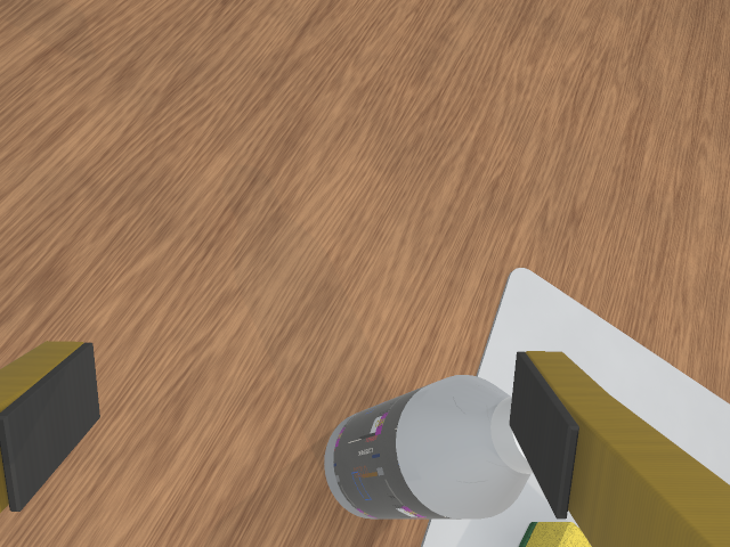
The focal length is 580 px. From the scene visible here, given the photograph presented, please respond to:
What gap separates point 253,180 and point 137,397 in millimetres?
157

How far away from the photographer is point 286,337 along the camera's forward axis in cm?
35.5

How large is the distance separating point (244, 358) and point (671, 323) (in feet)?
1.235

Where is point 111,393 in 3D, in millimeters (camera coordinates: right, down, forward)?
(-133, 63, 304)

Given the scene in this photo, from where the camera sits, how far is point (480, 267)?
439 mm

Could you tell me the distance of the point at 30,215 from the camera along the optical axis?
0.320 meters

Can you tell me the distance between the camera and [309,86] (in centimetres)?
43.5

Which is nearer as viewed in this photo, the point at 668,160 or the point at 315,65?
the point at 315,65

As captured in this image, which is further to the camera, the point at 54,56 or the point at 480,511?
the point at 54,56

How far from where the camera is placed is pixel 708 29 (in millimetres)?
739

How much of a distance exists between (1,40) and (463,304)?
341mm

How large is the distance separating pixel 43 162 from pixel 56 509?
0.190m

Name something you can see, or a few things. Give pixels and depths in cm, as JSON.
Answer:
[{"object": "bottle", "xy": [429, 455], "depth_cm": 24.0}]

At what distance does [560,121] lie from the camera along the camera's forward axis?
54.5 cm

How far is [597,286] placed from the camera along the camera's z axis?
19.05 inches

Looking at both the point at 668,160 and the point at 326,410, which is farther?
the point at 668,160

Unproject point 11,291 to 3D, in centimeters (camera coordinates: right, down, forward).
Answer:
(-18.4, 0.9, 30.2)

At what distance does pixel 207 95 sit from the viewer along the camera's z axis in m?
0.395
